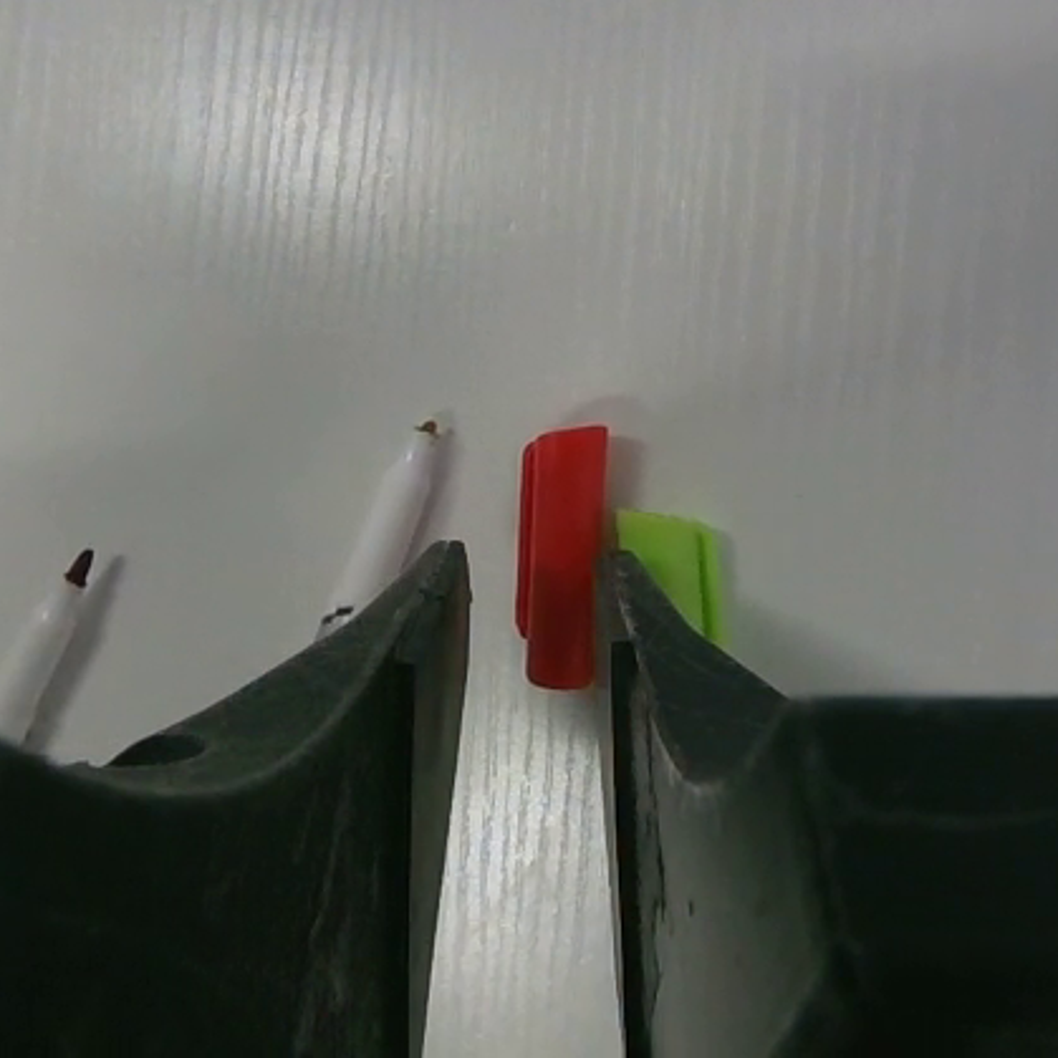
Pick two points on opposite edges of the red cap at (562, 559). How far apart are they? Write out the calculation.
Actual size ≈ 4.1 cm
Edge pixels: (558, 688), (567, 428)
Size in the image = √((567 − 558)² + (688 − 428)²) = 260 px
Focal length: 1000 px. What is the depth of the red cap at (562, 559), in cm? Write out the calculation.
Distance from the camera = focal length × actual size ÷ size in the image = 1000 × 4.1 ÷ 260 = 15.8 cm
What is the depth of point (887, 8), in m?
0.149
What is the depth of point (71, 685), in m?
0.189
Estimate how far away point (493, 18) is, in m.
0.165
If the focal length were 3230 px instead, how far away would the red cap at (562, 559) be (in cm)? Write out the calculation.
Distance from the camera = focal length × actual size ÷ size in the image = 3230 × 4.1 ÷ 260 = 50.9 cm
